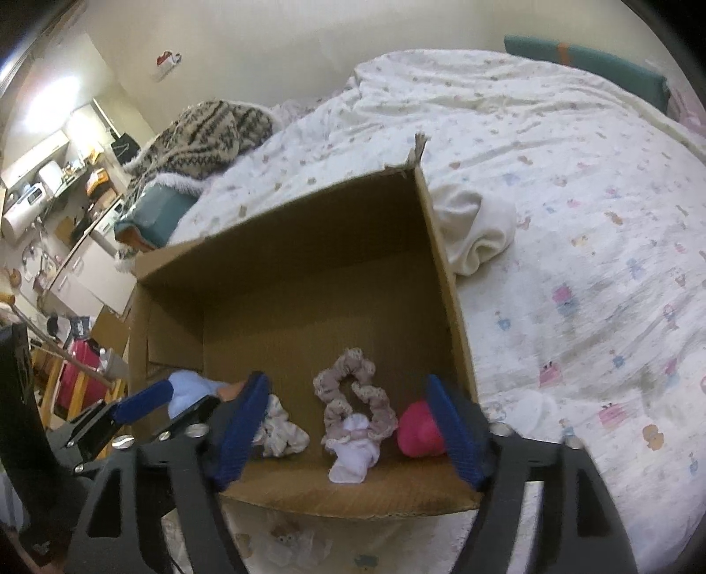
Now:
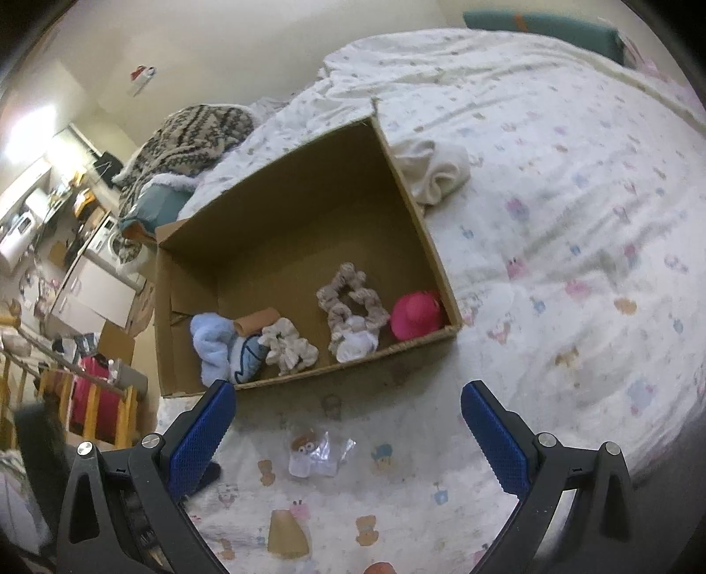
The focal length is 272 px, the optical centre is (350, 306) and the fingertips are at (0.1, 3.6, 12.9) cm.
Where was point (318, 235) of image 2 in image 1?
[325, 296]
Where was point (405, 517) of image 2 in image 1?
out of view
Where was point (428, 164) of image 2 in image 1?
[470, 225]
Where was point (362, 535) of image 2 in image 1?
out of view
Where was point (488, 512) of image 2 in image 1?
out of view
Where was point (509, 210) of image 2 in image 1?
[556, 300]
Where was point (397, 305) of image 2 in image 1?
[408, 413]
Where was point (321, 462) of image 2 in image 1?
[302, 556]
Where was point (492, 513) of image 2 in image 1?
out of view
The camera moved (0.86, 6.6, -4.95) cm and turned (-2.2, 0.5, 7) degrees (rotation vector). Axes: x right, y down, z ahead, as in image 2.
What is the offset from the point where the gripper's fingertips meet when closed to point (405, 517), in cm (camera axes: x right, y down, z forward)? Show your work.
Same point in image 1: out of view, so can't triangulate
Estimated depth ≈ 14.7 cm
Right of the camera ≈ 3.9 cm
Down from the camera ≈ 15.0 cm
Offset = (right, down, depth) - fingertips = (3.9, 15.0, 14.7) - (0.1, 3.6, 12.9) = (3.8, 11.4, 1.8) cm
Would the fingertips close on that exact spot? no
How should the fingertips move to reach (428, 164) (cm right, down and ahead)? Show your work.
Same point in image 1: (470, 225)
Lens distortion: too large to triangulate
Estimated depth ≈ 26.7 cm
Right of the camera ≈ 8.7 cm
Down from the camera ≈ -15.9 cm
Offset = (right, down, depth) - fingertips = (8.7, -15.9, 26.7) - (0.1, 3.6, 12.9) = (8.6, -19.5, 13.8) cm
Would the fingertips close on that exact spot? no
